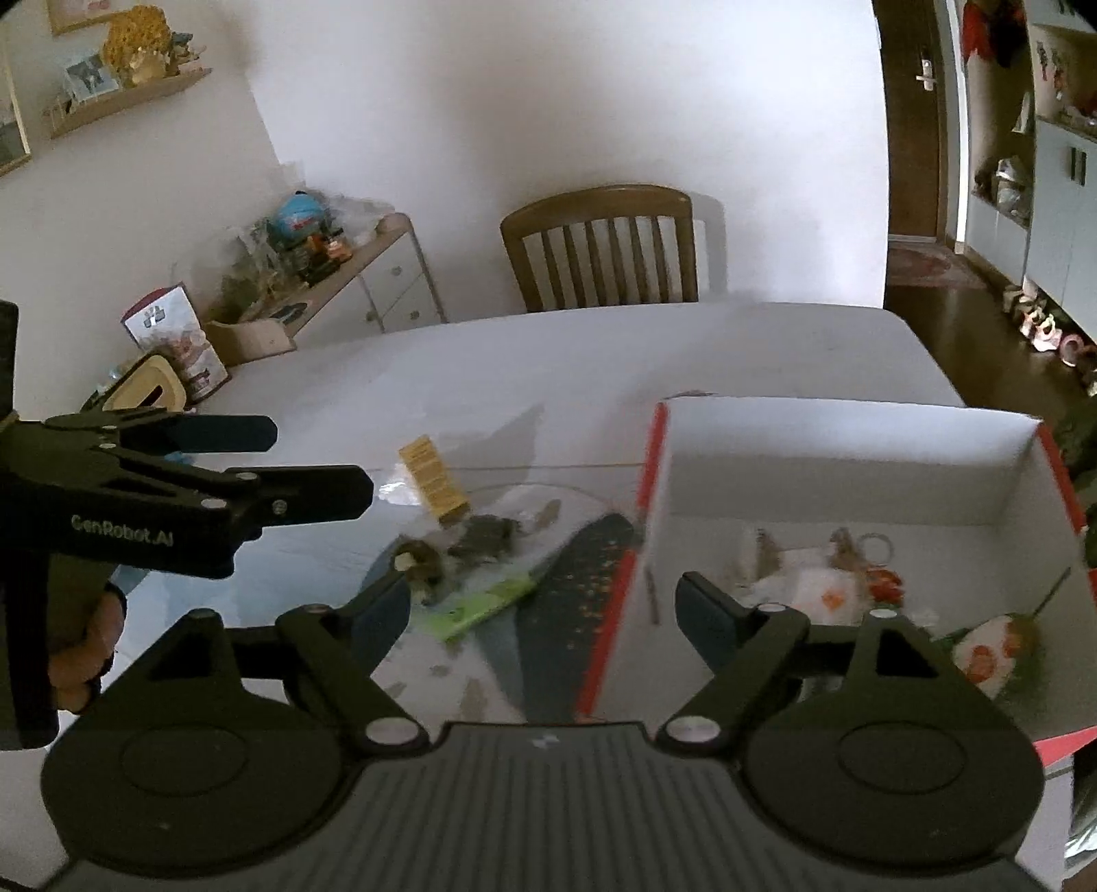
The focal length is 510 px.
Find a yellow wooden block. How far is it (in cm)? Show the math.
Pixel: (433, 476)
Edges: (409, 444), (458, 522)
Span in pixels = sqrt((458 - 409)^2 + (522 - 444)^2) = 92 px
True span: about 7.9 cm
Depth = focal length * true span / span in pixels = 510 * 7.9 / 92 = 43.8 cm
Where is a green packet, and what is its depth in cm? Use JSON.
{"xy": [479, 606], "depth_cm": 33.9}
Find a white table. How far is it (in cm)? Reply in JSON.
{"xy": [548, 370], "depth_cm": 56.2}
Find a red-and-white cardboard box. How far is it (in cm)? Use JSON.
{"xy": [843, 439], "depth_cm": 28.4}
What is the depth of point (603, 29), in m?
0.826
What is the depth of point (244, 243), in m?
1.005
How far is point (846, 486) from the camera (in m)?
0.305
